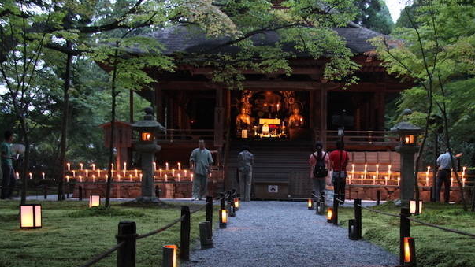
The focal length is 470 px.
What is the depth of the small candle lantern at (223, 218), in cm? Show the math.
Edges: (223, 209), (223, 228)
True size: about 38.7 cm
Size in pixels = 228 - 209 = 19 px
Depth = focal length * true size / size in pixels = 470 * 38.7 / 19 = 957.3 cm
